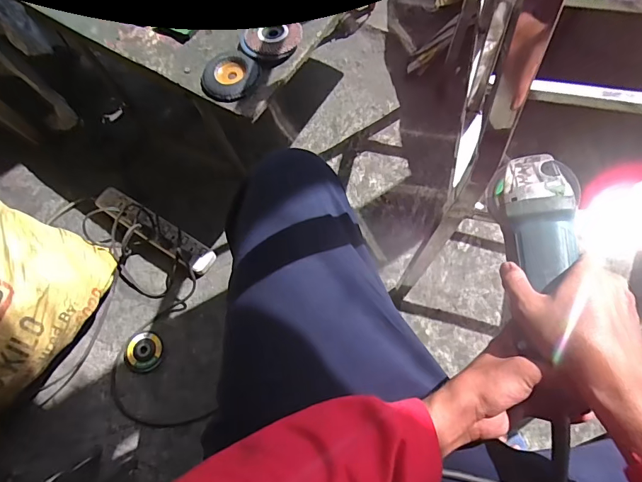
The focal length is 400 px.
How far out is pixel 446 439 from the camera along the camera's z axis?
1.079ft

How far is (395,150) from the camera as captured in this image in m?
1.061

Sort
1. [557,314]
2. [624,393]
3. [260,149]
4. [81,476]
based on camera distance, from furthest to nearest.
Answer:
[260,149] > [81,476] > [557,314] > [624,393]

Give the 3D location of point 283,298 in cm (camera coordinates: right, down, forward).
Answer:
(-3.4, 5.2, 36.9)

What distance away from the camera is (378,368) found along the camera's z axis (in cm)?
37.4

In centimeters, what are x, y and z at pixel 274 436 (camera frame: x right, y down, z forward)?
(-3.4, 14.7, 30.3)

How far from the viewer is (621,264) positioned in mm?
936

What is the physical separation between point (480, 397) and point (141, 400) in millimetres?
761

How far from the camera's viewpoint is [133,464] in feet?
2.664

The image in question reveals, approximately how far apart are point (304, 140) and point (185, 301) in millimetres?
510

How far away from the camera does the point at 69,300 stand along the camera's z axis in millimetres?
824

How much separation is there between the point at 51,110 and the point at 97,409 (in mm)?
842

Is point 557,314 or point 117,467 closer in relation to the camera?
point 557,314

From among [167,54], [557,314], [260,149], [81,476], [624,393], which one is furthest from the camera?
[260,149]

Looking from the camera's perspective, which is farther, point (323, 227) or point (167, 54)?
point (167, 54)

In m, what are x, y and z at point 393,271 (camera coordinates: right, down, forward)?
(0.170, 0.070, 0.944)

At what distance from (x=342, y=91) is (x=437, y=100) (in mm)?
261

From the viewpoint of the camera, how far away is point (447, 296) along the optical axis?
92.3 centimetres

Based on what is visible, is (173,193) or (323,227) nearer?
(323,227)

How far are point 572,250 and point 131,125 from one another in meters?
1.120

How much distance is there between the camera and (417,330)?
892 millimetres

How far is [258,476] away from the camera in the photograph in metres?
0.270

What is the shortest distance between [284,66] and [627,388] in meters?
0.618
